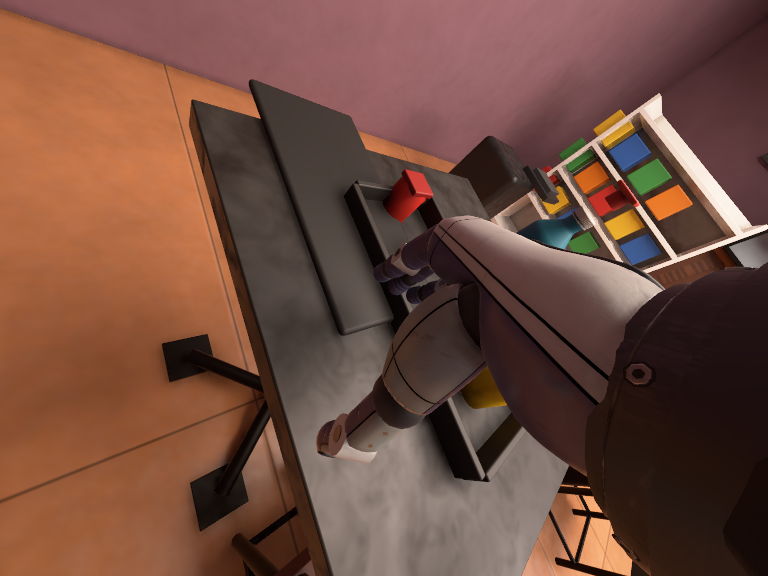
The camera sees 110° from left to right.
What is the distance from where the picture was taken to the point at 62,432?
651 mm

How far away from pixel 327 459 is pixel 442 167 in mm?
2981

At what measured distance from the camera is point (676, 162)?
6.548ft

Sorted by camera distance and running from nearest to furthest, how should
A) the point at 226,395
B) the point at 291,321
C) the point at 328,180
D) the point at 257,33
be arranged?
the point at 291,321 → the point at 328,180 → the point at 226,395 → the point at 257,33

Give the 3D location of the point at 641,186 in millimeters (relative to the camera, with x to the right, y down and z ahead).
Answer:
(2008, -791, 2106)

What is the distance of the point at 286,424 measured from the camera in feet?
0.594

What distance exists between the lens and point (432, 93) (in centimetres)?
202.5

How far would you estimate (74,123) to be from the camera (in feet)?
3.110

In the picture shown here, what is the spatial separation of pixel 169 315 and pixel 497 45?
250.5 centimetres

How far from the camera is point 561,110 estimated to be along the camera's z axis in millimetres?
2871

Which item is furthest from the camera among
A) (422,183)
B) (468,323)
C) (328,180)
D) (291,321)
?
(422,183)

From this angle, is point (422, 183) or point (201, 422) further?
point (201, 422)

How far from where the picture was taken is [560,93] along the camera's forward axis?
2.605 meters

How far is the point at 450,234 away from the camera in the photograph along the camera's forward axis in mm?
110

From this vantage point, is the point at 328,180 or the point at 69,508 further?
the point at 69,508

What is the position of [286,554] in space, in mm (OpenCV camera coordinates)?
(-288, 786, 797)

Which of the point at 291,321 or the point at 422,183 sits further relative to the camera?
the point at 422,183

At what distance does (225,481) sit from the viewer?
2.448 ft

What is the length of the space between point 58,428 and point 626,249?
3.251 meters

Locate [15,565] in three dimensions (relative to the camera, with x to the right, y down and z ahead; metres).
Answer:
(-0.746, 0.562, 0.547)

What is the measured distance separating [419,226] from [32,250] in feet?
3.586

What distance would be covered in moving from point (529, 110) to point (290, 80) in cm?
232.7

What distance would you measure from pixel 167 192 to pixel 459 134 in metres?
2.455
